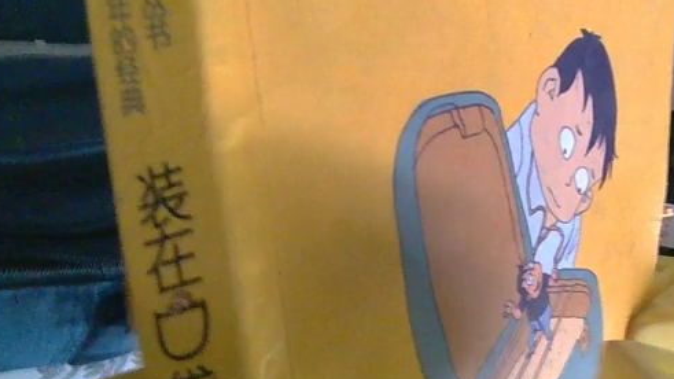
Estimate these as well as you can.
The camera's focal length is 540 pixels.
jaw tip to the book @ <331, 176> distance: 4.5 cm.
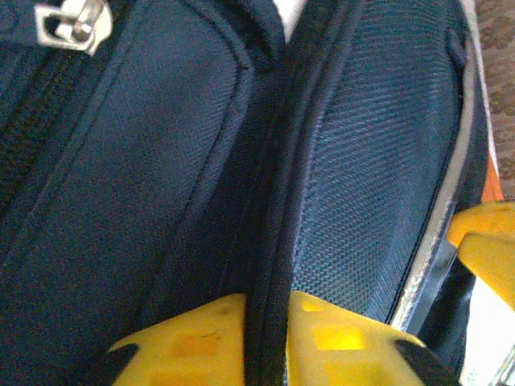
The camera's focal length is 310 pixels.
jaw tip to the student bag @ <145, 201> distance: 4.8 cm.
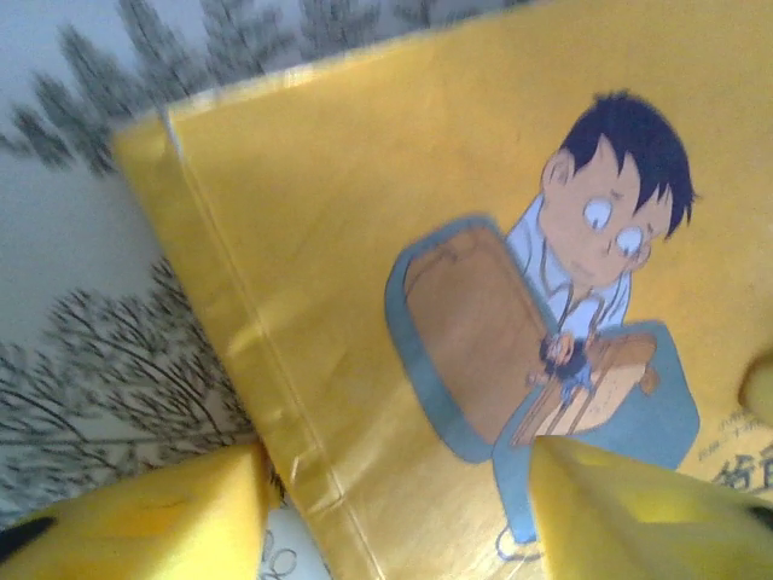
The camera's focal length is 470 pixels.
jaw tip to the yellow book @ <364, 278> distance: 3.7 cm.
